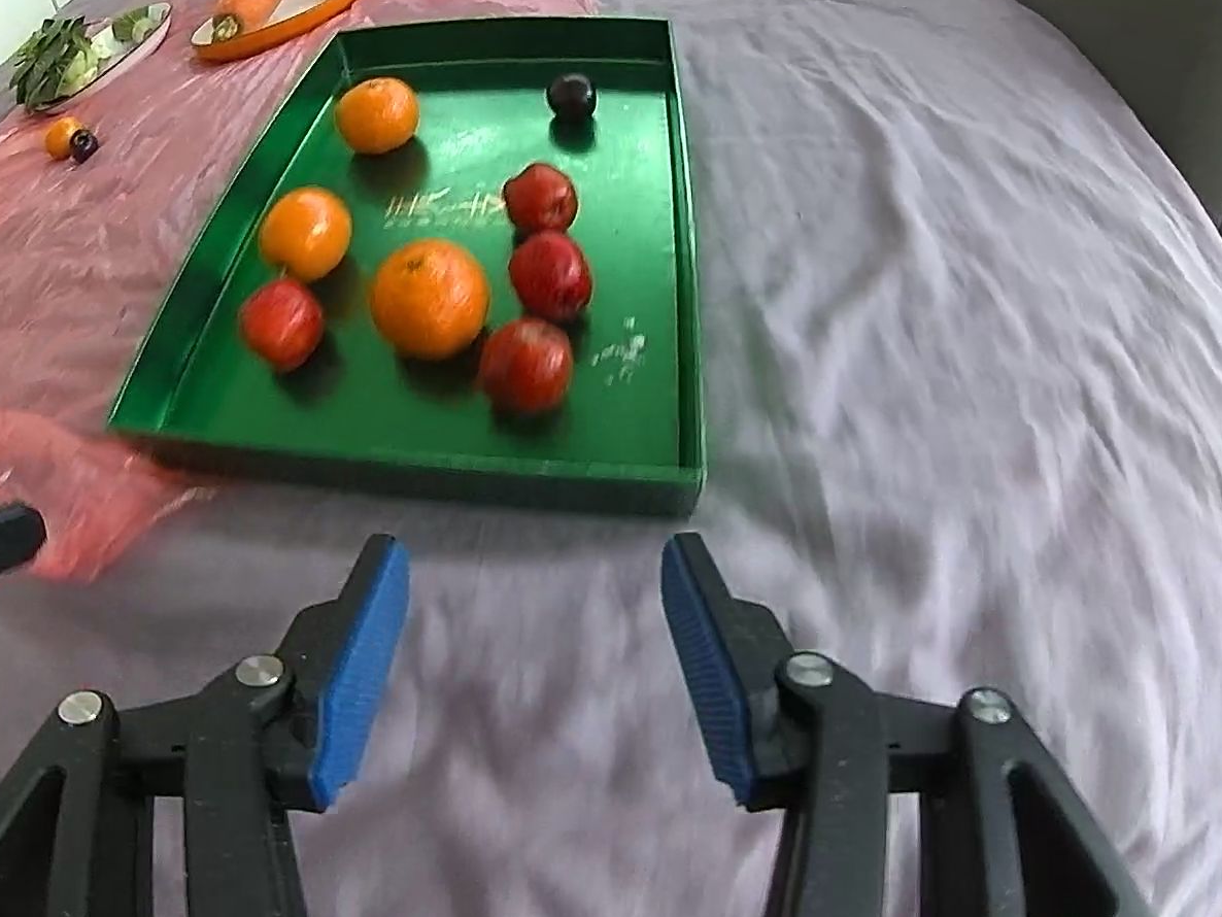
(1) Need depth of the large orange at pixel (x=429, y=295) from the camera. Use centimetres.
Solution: ~22.1 centimetres.
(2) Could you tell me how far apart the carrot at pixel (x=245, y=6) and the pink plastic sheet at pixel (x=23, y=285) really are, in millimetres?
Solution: ~310 millimetres.
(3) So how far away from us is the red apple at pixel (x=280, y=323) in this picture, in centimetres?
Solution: ~23.0 centimetres.
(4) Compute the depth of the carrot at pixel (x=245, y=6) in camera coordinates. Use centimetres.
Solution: ~44.4 centimetres.
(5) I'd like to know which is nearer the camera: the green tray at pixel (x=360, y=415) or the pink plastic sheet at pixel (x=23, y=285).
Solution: The green tray.
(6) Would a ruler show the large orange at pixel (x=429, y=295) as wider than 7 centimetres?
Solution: No.
